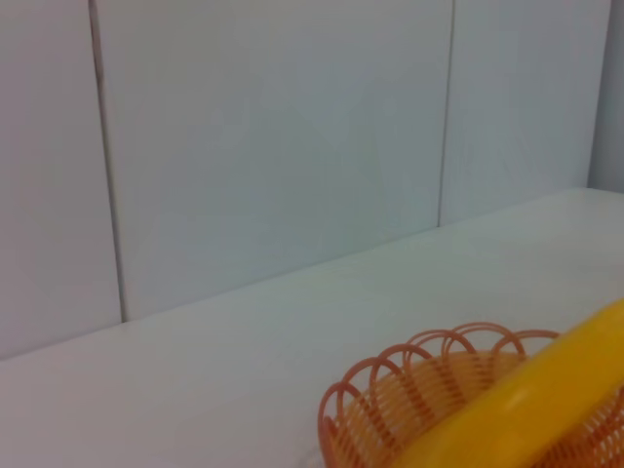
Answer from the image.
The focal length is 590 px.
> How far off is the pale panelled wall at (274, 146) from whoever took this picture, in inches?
~19.9 in
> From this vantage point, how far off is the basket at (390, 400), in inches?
~11.3 in
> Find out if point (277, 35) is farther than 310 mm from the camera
yes
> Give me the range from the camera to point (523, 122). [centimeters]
~76.1 cm
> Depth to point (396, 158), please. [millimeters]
~616 mm
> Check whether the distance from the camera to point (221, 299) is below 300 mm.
no
